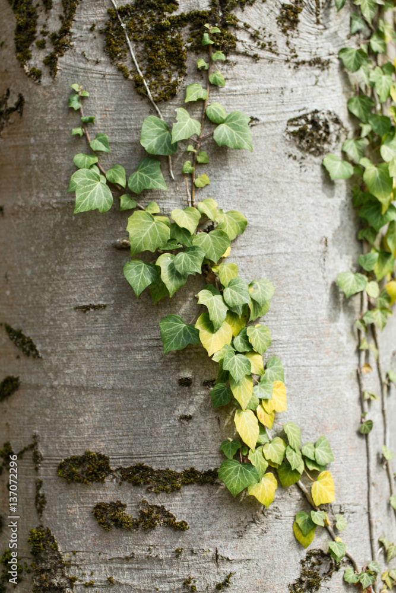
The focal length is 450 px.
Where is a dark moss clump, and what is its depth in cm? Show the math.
Position in the image: (165, 477)
Opposite edges: (121, 476), (216, 478)
Span in the image = √((216 - 121)² + (478 - 476)²) = 95 px
Physical span ≈ 10.6 cm
Distance = focal length · physical span / span in the image = 450 · 10.6 / 95 = 50.2 cm
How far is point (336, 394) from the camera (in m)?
0.55
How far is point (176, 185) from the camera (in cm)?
51.7
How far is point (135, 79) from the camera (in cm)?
51.3
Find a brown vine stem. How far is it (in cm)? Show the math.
Position in the image: (202, 123)
Opposite edges: (193, 206), (209, 44)
Span in the image = √((209 - 193)² + (206 - 44)²) = 163 px
Physical span ≈ 18.5 cm
Distance = focal length · physical span / span in the image = 450 · 18.5 / 163 = 51.1 cm
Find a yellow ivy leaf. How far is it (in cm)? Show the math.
Position in the image: (247, 427)
Opposite edges: (241, 410), (254, 449)
Span in the image = √((254 - 241)² + (449 - 410)²) = 41 px
Physical span ≈ 4.5 cm
Distance = focal length · physical span / span in the image = 450 · 4.5 / 41 = 49.4 cm
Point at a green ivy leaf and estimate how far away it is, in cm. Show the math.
Position in the image: (146, 232)
Opposite edges: (128, 219), (162, 245)
Span in the image = √((162 - 128)² + (245 - 219)²) = 43 px
Physical span ≈ 4.7 cm
Distance = focal length · physical span / span in the image = 450 · 4.7 / 43 = 49.2 cm
